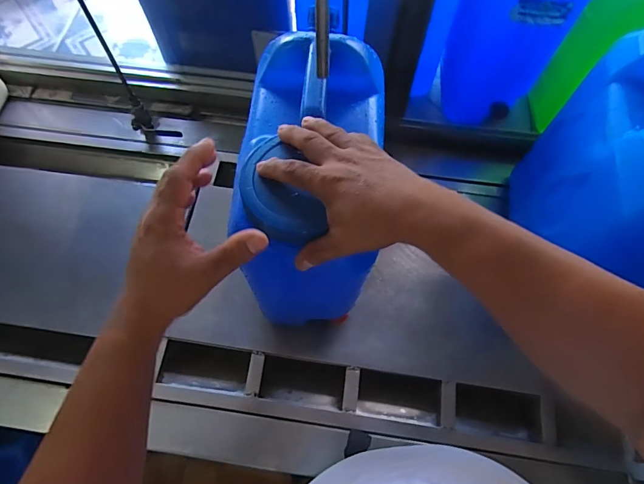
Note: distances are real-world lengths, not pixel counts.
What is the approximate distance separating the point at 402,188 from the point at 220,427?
0.585 metres

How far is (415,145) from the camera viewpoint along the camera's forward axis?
962mm

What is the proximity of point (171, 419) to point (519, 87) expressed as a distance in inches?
37.31

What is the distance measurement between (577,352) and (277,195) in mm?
262

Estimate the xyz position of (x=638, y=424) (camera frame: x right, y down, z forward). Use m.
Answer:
(0.194, 0.111, 0.242)

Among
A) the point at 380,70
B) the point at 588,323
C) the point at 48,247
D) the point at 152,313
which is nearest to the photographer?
the point at 588,323

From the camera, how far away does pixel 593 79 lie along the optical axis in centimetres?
61.0

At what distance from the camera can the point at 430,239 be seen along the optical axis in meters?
0.304

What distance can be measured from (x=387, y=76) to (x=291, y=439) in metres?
0.722

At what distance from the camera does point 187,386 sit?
27.99 inches

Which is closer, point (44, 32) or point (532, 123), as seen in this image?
point (532, 123)

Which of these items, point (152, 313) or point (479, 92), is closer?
point (152, 313)

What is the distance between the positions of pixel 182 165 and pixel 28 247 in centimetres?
76.2

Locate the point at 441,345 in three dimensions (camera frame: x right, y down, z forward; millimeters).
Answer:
(221, 192, 732)

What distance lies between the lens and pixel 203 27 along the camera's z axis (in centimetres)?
88.2

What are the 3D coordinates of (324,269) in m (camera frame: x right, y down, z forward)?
(0.004, 0.048, 0.685)

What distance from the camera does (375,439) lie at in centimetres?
65.3

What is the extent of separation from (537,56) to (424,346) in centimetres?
60.9

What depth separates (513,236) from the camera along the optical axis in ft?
0.929

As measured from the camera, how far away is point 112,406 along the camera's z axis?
0.285 meters

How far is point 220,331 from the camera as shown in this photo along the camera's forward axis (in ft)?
2.450

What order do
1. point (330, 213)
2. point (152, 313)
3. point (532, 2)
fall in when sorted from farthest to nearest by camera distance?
point (532, 2) → point (330, 213) → point (152, 313)
